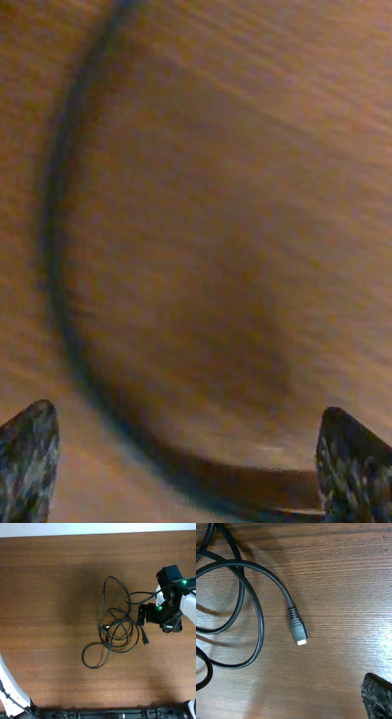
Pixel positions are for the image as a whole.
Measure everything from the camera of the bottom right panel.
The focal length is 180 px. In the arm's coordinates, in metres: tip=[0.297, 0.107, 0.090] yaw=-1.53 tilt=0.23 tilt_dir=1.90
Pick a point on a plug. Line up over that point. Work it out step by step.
Plug: pixel (297, 629)
Going straight down, the gripper lands at: (296, 611)
Error right in the image ≈ 0.001 m
Error up in the image ≈ -0.018 m
Image right, in the arm's axes = (cos(yaw), sin(yaw)) = (cos(-1.53), sin(-1.53)) = (0.041, -0.999)
Image up, in the arm's axes = (-sin(yaw), cos(yaw)) = (0.999, 0.041)
Move = error right * image right + error up * image up = 0.001 * (0.041, -0.999) + (-0.018) * (0.999, 0.041) = (-0.018, -0.002) m
New position = tip + move = (0.297, 0.107) + (-0.018, -0.002) = (0.279, 0.105) m
Length of the move = sqrt((-0.018)^2 + (-0.002)^2) = 0.018 m
Already lined up (within 0.02 m)? 0.018 < 0.02, so yes
